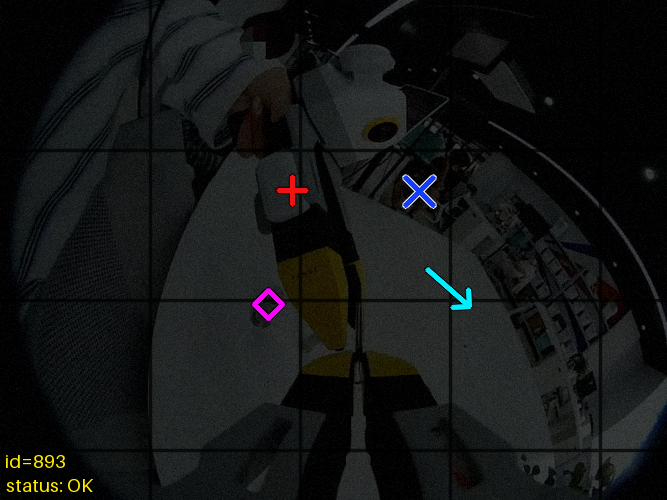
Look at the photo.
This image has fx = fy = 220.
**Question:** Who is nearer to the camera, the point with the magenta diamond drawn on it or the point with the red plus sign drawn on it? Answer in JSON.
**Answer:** {"answer": "point with the red plus sign drawn on it"}

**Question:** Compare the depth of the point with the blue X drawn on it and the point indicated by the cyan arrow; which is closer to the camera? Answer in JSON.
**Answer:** {"answer": "point indicated by the cyan arrow"}

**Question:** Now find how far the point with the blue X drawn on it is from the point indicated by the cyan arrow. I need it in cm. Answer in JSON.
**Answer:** {"answer_cm": 191.4}

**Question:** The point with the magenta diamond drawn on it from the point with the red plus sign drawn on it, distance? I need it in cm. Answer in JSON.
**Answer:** {"answer_cm": 14.6}

